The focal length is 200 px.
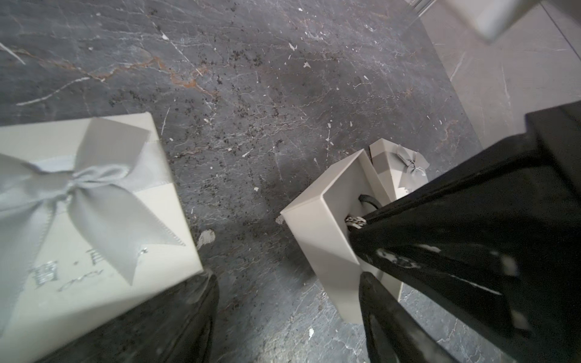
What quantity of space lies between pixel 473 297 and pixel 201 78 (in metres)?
0.195

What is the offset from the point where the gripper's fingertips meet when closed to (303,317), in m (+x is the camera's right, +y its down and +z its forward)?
(0.009, 0.040, 0.040)

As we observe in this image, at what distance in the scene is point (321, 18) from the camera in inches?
11.34

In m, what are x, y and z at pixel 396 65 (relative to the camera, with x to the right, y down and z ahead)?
(0.196, -0.186, 0.375)

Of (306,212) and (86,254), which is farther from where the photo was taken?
(306,212)

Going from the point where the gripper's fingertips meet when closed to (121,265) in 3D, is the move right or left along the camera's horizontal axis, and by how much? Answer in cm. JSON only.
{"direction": "left", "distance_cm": 6.1}

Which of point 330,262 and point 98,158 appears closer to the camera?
point 98,158

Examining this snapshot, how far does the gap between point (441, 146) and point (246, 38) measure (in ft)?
1.161

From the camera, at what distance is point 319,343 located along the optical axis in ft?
0.443

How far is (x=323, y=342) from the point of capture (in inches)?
5.37

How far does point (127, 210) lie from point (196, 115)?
8.5 cm

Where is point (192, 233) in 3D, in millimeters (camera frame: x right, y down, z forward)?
(-57, 33, 119)

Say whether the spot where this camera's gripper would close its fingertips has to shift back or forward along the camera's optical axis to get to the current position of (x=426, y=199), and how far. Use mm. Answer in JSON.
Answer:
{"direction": "back", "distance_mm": 19}

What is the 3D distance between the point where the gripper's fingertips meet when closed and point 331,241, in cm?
2.9

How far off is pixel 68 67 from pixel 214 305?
147 millimetres

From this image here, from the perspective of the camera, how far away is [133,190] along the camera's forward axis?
8.1 cm

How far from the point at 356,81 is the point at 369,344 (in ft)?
0.904

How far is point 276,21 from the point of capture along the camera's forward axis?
0.758 ft

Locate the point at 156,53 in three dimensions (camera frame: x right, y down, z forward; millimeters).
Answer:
(-95, -80, 145)

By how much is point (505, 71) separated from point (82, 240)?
78.1 cm

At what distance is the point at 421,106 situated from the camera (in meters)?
0.373

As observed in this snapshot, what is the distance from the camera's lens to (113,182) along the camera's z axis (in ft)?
0.257

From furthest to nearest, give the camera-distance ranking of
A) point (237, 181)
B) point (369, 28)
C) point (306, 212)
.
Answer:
point (369, 28)
point (237, 181)
point (306, 212)

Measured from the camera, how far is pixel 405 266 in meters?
0.095

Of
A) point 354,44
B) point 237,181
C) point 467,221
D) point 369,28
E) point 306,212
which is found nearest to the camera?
point 467,221

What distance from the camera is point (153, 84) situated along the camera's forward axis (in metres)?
0.137

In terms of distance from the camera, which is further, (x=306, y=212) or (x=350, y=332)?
(x=350, y=332)
